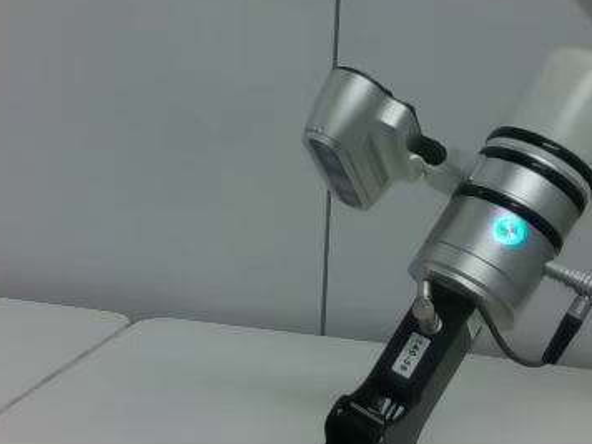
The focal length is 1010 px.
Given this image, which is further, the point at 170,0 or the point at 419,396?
the point at 170,0

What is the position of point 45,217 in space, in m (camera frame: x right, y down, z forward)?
(-0.233, -0.005, 0.929)

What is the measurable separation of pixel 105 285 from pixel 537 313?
38.2 cm

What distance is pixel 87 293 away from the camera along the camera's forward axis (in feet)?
3.071

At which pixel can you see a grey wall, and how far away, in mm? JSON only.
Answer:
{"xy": [105, 54], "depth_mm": 888}

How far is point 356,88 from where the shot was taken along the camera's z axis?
0.507 metres

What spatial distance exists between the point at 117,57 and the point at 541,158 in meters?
0.494

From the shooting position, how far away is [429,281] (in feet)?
1.606

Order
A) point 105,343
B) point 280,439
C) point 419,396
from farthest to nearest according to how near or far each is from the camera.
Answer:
point 105,343 → point 280,439 → point 419,396

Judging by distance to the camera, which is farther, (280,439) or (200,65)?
(200,65)

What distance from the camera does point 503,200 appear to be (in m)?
0.488

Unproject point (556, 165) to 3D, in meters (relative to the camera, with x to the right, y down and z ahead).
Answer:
(0.122, -0.027, 0.491)

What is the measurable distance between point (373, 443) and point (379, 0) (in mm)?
474

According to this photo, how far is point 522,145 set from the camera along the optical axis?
1.631 feet

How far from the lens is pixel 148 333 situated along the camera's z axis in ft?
2.806

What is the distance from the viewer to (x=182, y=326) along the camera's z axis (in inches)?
34.71

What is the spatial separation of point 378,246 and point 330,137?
38.3 centimetres

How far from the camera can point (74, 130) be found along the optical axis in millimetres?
907
